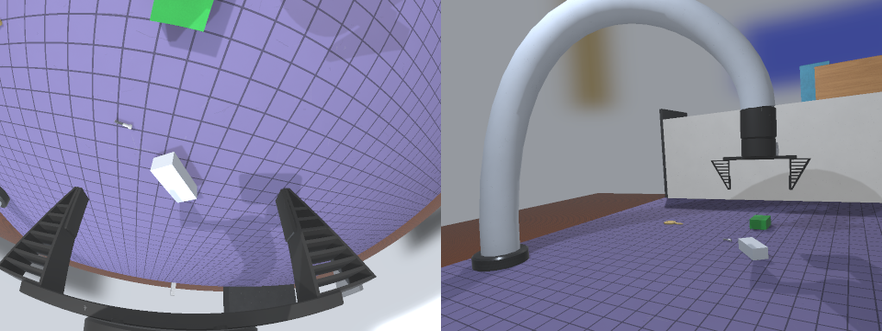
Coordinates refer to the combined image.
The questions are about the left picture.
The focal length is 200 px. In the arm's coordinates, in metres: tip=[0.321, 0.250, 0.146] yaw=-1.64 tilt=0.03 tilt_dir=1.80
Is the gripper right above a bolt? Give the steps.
Bolt: pixel (123, 124)
Spot straight below the gripper: (189, 103)
Error right in the picture: about -0.062 m
Error up in the picture: about -0.018 m
Picture right, in the arm's axes = (cos(yaw), sin(yaw)) = (cos(-1.64), sin(-1.64)) = (-0.069, -0.998)
Picture up, in the arm's axes = (-sin(yaw), cos(yaw)) = (0.998, -0.069)
Move = error right * picture right + error up * picture up = -0.062 * (-0.069, -0.998) + (-0.018) * (0.998, -0.069) = (-0.014, 0.063) m
Goal = tip + move = (0.321, 0.250) + (-0.014, 0.063) = (0.307, 0.313) m
Distance to move = sqrt((-0.014)^2 + 0.063^2) = 0.065 m
Lined up (within 0.02 m)? 0.065 >= 0.02, so no
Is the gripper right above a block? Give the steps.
Block: pixel (174, 177)
Spot straight below the gripper: (189, 103)
Error right in the picture: about -0.017 m
Error up in the picture: about -0.074 m
Picture right, in the arm's axes = (cos(yaw), sin(yaw)) = (cos(-1.64), sin(-1.64)) = (-0.069, -0.998)
Picture up, in the arm's axes = (-sin(yaw), cos(yaw)) = (0.998, -0.069)
Move = error right * picture right + error up * picture up = -0.017 * (-0.069, -0.998) + (-0.074) * (0.998, -0.069) = (-0.073, 0.022) m
Goal = tip + move = (0.321, 0.250) + (-0.073, 0.022) = (0.248, 0.272) m
Distance to move = sqrt((-0.073)^2 + 0.022^2) = 0.076 m
Lined up (within 0.02 m)? 0.076 >= 0.02, so no
